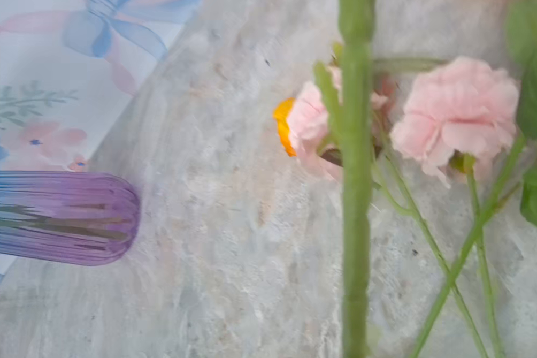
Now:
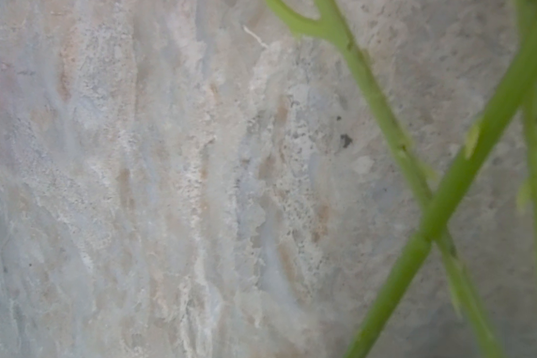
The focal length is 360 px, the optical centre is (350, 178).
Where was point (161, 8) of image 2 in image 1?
[327, 189]
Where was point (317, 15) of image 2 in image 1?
[403, 203]
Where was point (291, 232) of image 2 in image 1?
[388, 293]
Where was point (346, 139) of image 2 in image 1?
[415, 251]
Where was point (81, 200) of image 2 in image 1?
[262, 279]
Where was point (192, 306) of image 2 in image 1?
[328, 336]
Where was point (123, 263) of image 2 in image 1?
[285, 315]
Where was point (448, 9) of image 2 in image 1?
[454, 205]
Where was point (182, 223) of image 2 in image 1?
[327, 291]
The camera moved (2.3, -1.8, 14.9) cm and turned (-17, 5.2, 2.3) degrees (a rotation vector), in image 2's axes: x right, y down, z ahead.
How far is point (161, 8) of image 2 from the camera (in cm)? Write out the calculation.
Match in image 1: (327, 189)
Lens distortion: small, but non-square pixels can throw off triangulation
Depth by eye ~ 13.2 cm
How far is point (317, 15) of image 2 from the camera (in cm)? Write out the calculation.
Match in image 1: (403, 203)
Lens distortion: small, but non-square pixels can throw off triangulation
Depth by eye ~ 10.2 cm
